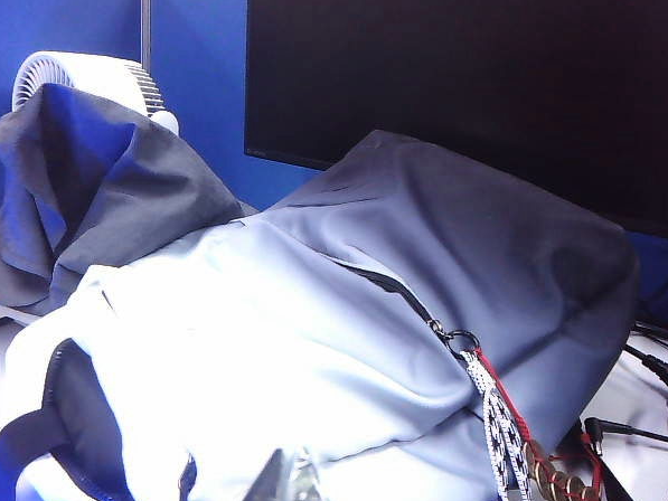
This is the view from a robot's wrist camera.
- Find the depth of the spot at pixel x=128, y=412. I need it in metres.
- 0.301 m
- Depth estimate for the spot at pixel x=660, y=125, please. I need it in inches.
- 19.0 in
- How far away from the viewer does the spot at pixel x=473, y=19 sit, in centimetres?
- 54.0 cm
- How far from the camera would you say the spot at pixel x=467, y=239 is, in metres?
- 0.406 m
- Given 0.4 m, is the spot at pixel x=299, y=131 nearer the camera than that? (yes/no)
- no
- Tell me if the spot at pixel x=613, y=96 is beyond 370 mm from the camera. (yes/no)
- yes
